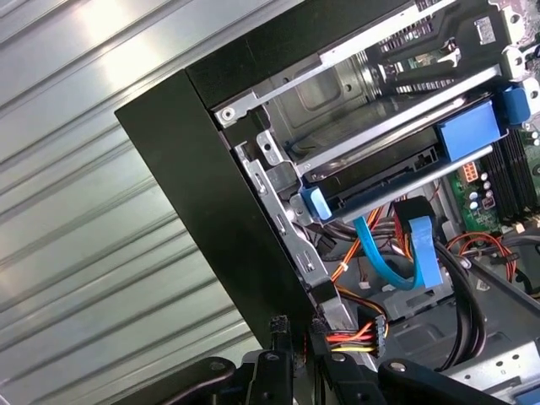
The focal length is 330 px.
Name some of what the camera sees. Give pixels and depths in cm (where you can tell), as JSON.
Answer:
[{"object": "disk", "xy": [384, 179], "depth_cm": 17.4}, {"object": "thin blue cable", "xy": [378, 258]}]

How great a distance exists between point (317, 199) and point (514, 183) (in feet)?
0.84

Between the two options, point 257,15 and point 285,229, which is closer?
point 285,229

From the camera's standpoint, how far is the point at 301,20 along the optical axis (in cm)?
13.1

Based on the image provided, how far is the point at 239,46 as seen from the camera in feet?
0.44

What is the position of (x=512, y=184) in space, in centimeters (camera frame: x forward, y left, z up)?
(31.5, -23.1, 2.1)

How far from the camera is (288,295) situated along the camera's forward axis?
0.17 m

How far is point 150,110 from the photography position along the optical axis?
0.14 metres

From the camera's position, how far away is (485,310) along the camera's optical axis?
269mm

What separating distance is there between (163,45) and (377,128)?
0.22 meters

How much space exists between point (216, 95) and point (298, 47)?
0.04 m

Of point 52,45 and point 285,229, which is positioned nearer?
point 285,229

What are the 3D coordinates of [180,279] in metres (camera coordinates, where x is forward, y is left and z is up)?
(0.354, 0.095, -0.077)

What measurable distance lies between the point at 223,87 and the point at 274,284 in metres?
0.10

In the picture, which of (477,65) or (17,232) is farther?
(17,232)

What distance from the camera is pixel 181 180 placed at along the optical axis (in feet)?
0.49

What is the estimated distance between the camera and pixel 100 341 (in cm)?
37.1

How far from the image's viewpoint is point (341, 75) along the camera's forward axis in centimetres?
30.0
